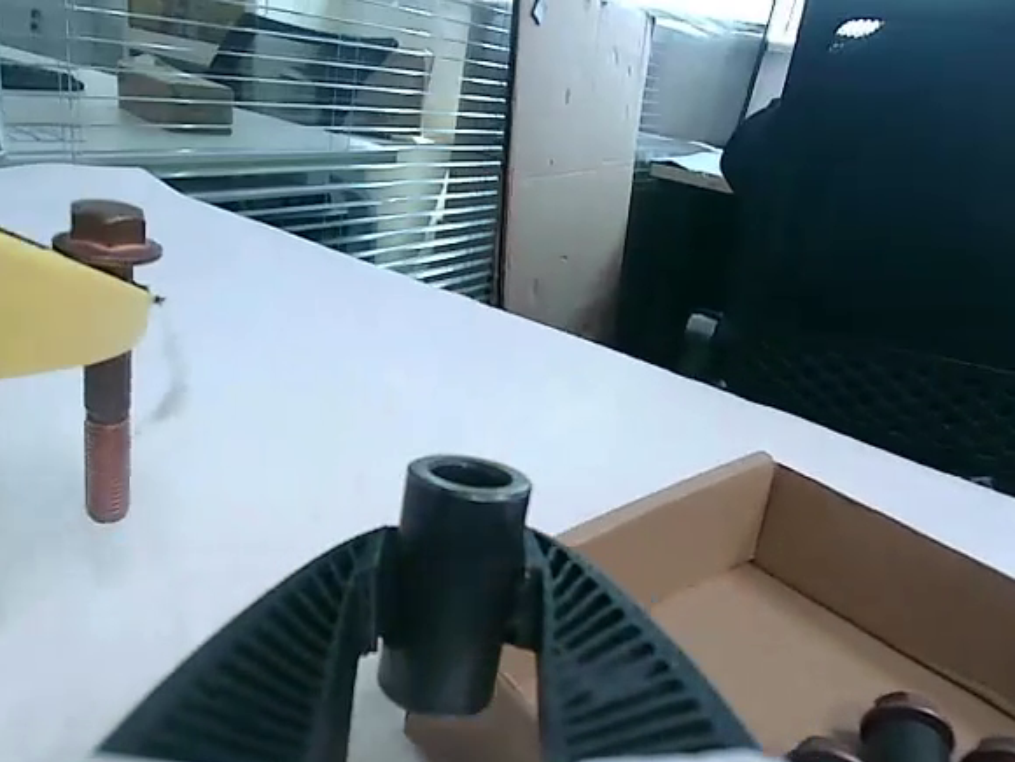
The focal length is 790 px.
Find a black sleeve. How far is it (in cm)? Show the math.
Position in the image: (461, 508)
Opposite edges: (439, 713), (474, 458)
Size in pixels = √((474 − 439)² + (713 − 458)²) = 257 px
Actual size ≈ 4.0 cm
Distance = focal length × actual size ÷ size in pixels = 790 × 4.0 ÷ 257 = 12.3 cm
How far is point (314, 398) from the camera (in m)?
0.39
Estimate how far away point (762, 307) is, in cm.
74.2
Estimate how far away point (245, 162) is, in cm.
95.8
